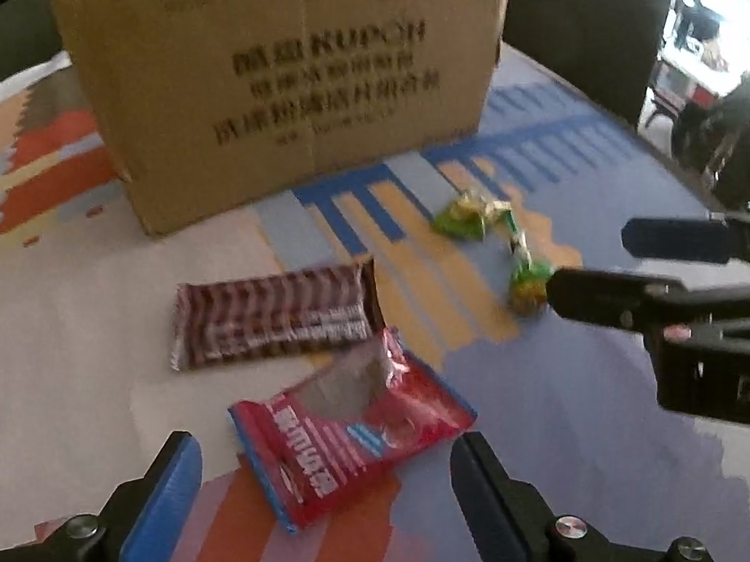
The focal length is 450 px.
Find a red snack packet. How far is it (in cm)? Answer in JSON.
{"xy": [350, 437], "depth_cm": 15.8}
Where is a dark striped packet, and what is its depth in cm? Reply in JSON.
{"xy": [273, 313], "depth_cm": 19.8}
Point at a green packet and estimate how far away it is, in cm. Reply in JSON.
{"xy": [466, 215], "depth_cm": 22.0}
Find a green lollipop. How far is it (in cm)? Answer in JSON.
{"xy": [528, 281], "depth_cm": 18.8}
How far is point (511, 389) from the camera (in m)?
0.181
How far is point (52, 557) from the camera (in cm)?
6.2
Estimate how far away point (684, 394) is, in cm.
7.4
